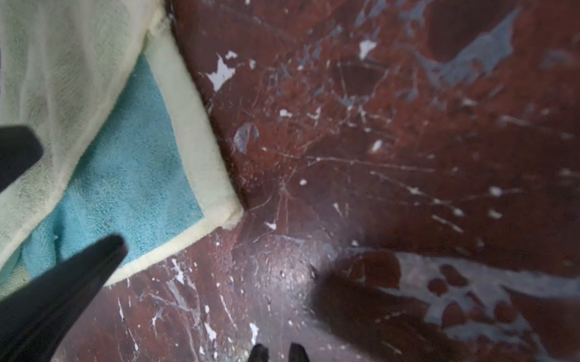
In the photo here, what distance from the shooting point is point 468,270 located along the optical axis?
0.256ft

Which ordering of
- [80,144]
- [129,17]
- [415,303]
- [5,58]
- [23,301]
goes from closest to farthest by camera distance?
[23,301] → [415,303] → [129,17] → [80,144] → [5,58]

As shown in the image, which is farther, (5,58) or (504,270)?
(5,58)

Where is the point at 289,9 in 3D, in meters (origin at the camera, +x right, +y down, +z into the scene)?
(-0.001, -0.048, 0.088)

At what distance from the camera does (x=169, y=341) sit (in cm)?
15.5

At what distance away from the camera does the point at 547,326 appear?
7.2 cm

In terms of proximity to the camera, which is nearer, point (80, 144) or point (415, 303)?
point (415, 303)

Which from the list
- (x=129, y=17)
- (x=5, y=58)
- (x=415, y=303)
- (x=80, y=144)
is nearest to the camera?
(x=415, y=303)

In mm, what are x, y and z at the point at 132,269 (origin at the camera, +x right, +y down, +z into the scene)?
(-86, 45, 149)

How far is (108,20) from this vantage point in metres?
0.11

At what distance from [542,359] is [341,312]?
5.2 cm

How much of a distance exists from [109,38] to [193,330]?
0.428 feet

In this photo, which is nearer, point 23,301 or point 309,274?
point 23,301

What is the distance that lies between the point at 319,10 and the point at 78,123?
4.54 inches

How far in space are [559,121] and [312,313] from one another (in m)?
0.09

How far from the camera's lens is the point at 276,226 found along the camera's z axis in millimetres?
105

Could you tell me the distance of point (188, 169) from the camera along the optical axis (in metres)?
0.11

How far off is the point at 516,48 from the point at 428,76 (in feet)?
0.06

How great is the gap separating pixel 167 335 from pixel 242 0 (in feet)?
0.52

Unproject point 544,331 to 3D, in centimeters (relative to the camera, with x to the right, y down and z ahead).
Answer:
(6.2, 3.5, 7.3)

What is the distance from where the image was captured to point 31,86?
0.14m

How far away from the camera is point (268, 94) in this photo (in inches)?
3.81

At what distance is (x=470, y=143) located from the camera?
0.07m
